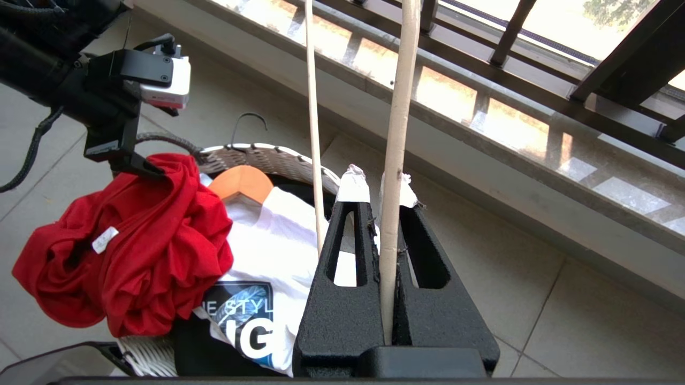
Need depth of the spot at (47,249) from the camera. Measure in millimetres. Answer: 380 millimetres
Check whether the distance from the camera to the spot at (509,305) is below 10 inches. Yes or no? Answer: no
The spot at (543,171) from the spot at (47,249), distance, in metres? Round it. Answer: 0.65 metres
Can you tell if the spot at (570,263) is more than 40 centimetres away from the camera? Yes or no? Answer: yes
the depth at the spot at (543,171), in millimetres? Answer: 530 millimetres
